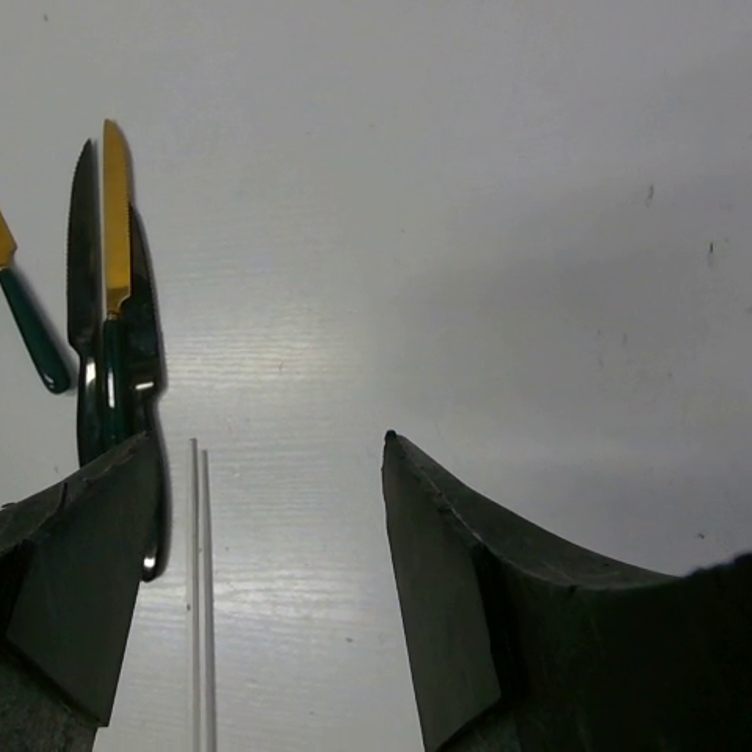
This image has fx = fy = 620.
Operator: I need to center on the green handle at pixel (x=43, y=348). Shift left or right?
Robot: Confirmed: left.
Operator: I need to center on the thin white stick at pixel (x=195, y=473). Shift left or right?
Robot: Confirmed: left.
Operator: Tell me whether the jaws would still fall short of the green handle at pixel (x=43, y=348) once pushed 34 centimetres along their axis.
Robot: No
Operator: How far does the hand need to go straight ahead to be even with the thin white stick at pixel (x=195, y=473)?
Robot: Around 3.3 inches forward.
